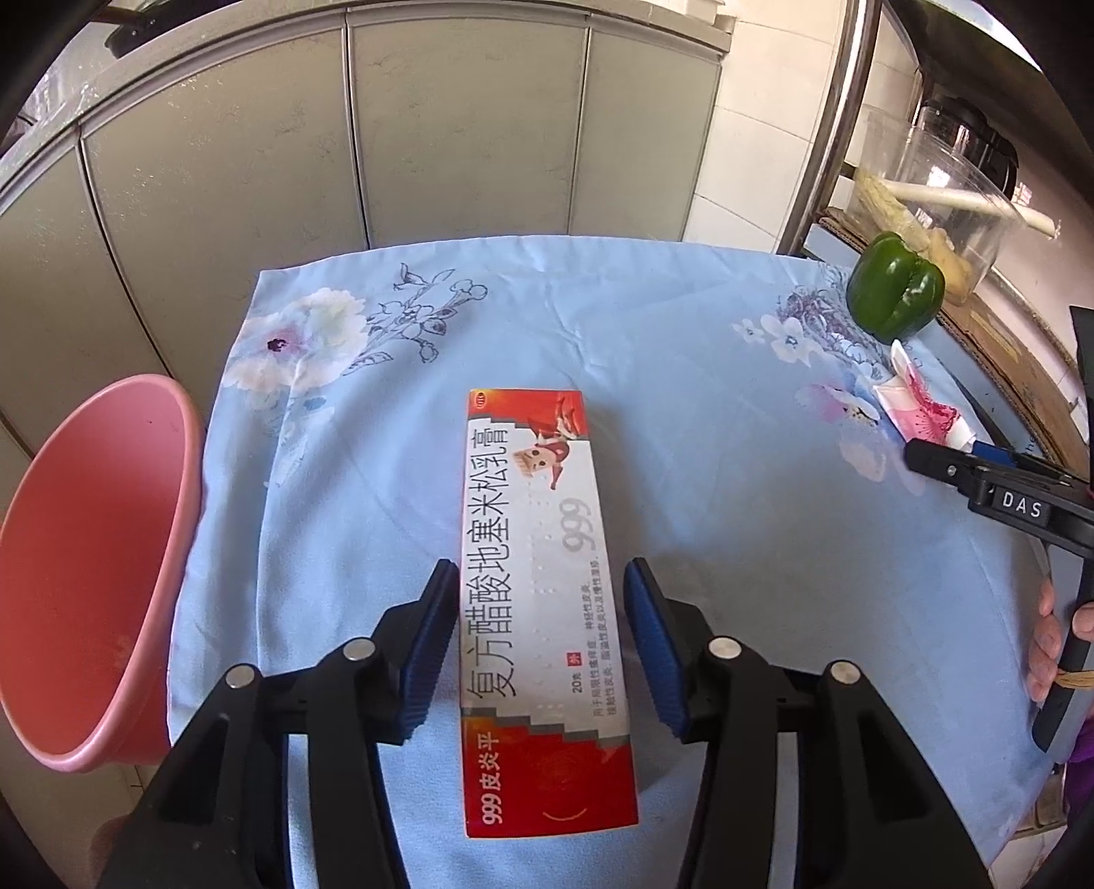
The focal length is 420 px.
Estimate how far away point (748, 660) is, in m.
0.072
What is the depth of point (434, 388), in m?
0.175
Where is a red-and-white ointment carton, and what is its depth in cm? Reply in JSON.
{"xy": [545, 730], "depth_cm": 8.3}
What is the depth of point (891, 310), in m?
0.224
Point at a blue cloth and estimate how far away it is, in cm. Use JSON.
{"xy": [746, 448], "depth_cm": 17.3}
